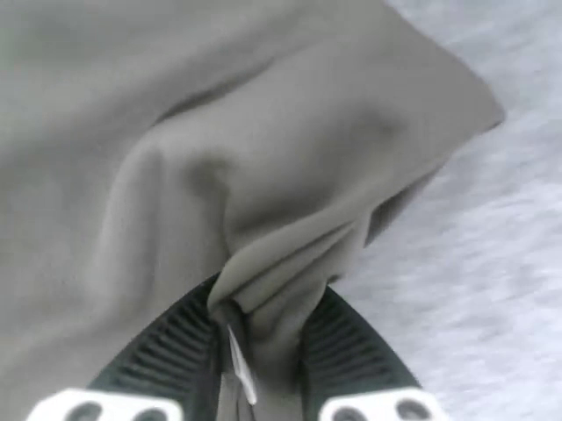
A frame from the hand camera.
[INFO] depth reading for the point at (536, 279): 6.0 in.
[INFO] farther from viewpoint the point at (471, 174) vs the point at (241, 69): The point at (471, 174).
[INFO] the point at (442, 394) camera distance: 6.6 in.
[INFO] the point at (524, 255) to the point at (241, 69) straight line: 4.8 in.
[INFO] depth at the point at (191, 46): 4.6 in.
[INFO] viewer distance to the point at (524, 255): 5.9 in.
[INFO] the point at (315, 267) depth estimate: 4.8 in.
